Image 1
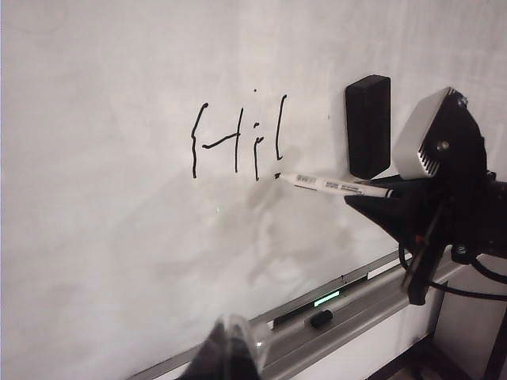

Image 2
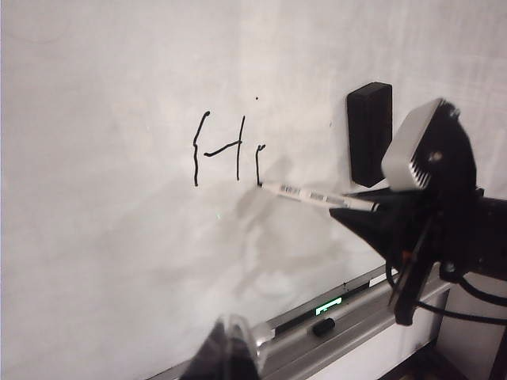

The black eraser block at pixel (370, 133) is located 37.5 cm from the end effector's fingertips.
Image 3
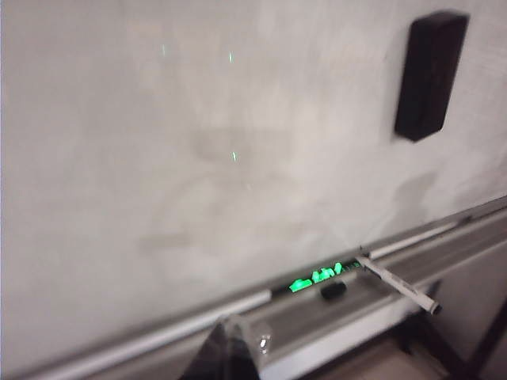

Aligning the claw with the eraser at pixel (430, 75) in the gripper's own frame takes 17.1 cm right and 0.8 cm up.
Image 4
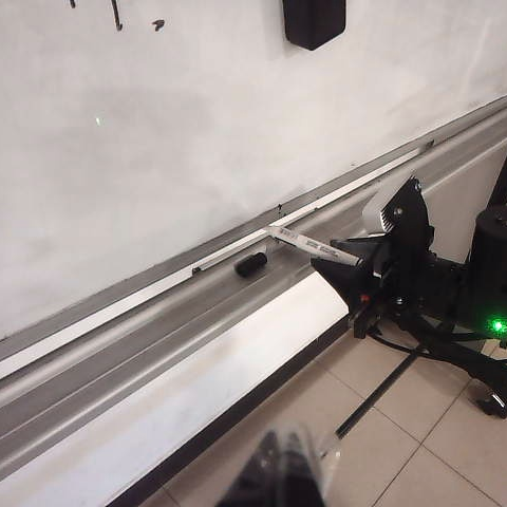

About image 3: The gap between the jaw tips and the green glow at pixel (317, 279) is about 41.0 cm.
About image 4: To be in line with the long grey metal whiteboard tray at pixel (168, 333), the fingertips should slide 13.2 cm left.
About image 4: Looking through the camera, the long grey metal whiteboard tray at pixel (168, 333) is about 42.5 cm away.
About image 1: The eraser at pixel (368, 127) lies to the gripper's right.
